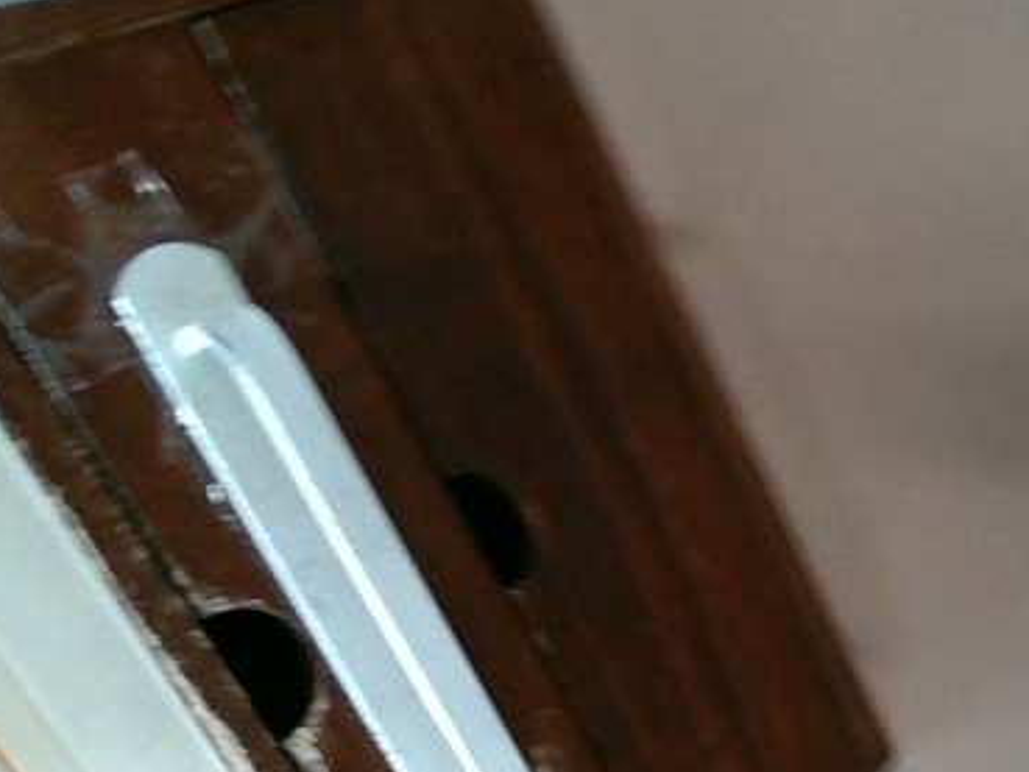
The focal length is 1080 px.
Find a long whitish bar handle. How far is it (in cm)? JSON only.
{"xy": [333, 581], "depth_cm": 30.2}
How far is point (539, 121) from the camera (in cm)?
37.0
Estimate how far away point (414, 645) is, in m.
0.308
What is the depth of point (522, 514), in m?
0.357
